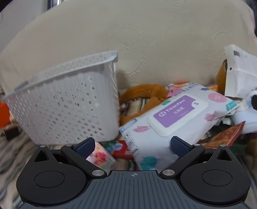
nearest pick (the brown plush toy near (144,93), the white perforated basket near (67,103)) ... the white perforated basket
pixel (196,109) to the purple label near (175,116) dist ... 1.6 inches
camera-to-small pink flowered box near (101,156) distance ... 7.7 inches
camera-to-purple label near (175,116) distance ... 7.6 inches
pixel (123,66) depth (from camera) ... 14.6 inches
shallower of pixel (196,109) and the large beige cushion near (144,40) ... pixel (196,109)
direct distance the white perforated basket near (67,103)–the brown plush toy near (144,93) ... 9.6 inches
